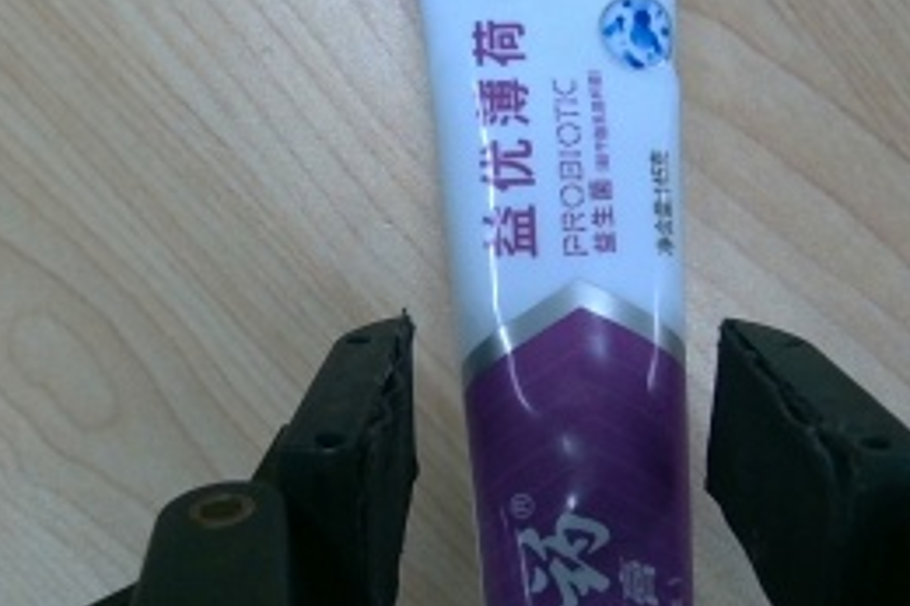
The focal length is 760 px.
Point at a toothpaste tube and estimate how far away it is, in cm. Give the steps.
Location: (547, 5)
Edges: (461, 343), (682, 338)
Apparent size = √((682 − 461)² + (343 − 338)²) = 221 px
True size ≈ 3.3 cm
Depth = focal length × true size ÷ apparent size = 760 × 3.3 ÷ 221 = 11.3 cm
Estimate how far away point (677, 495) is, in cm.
11.2
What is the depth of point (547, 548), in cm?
10.6
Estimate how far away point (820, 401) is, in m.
0.077
